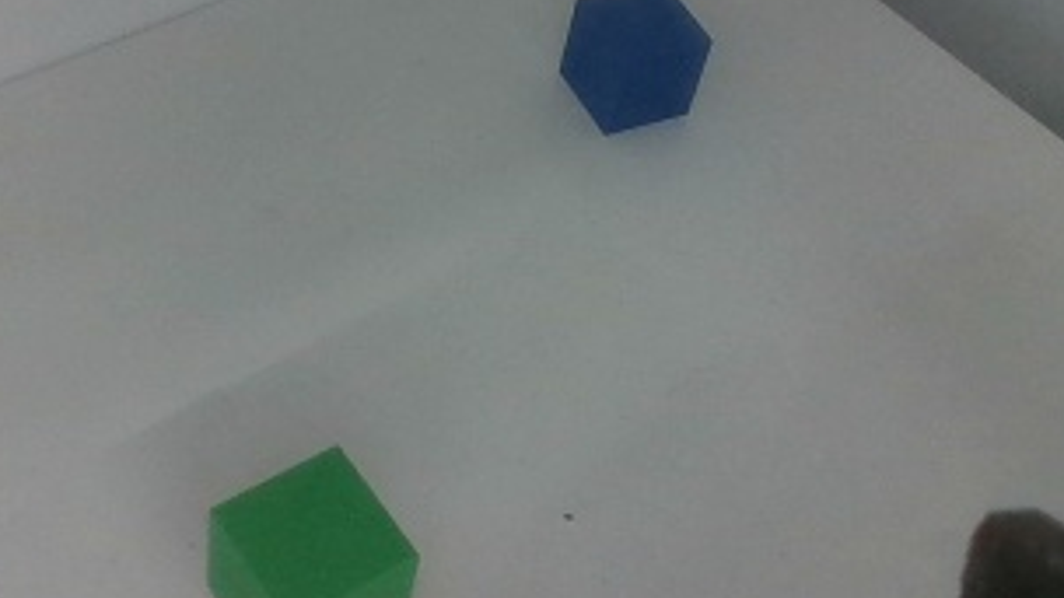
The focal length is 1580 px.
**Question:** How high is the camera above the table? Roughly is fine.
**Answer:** The camera is 22 inches above the table.

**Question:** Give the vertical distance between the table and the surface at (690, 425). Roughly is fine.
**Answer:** Measured up from the table, the surface at (690, 425) is at 0 inches.

